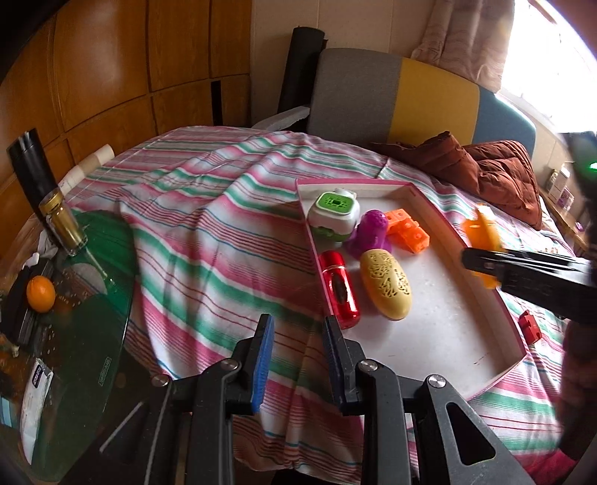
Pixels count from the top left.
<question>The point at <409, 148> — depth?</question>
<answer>42 centimeters</answer>
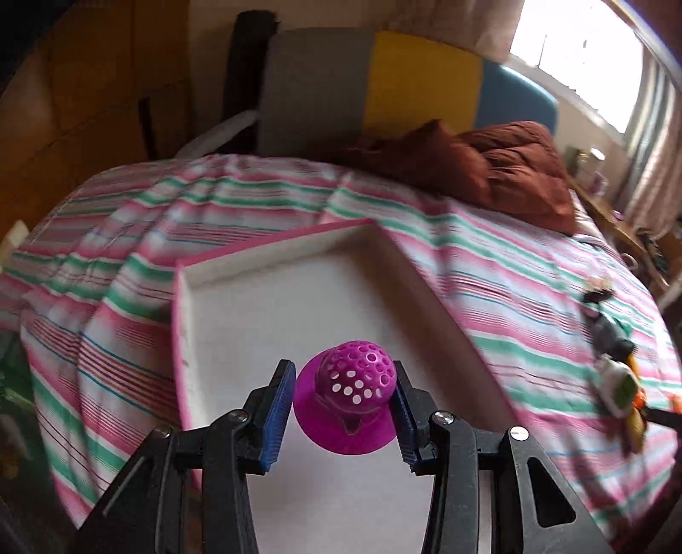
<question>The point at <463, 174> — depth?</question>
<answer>32 centimeters</answer>
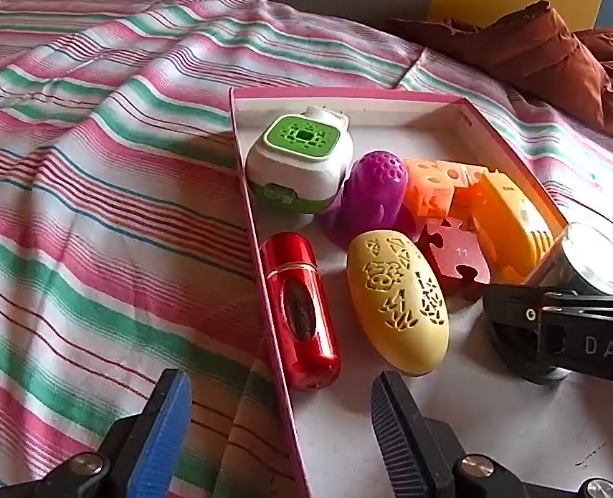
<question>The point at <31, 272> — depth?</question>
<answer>19 centimeters</answer>
